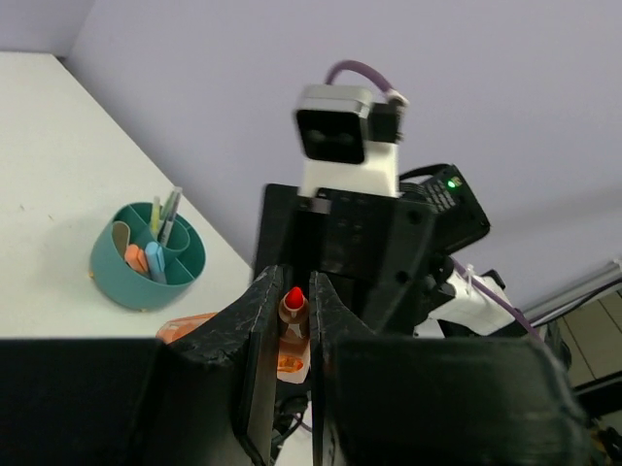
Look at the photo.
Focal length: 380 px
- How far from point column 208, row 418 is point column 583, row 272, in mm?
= 784
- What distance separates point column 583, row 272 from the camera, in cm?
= 66.3
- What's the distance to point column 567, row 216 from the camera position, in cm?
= 63.6
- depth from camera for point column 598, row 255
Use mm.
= 645
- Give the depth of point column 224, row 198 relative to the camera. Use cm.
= 82.8
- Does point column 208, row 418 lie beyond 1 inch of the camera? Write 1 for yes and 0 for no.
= 1
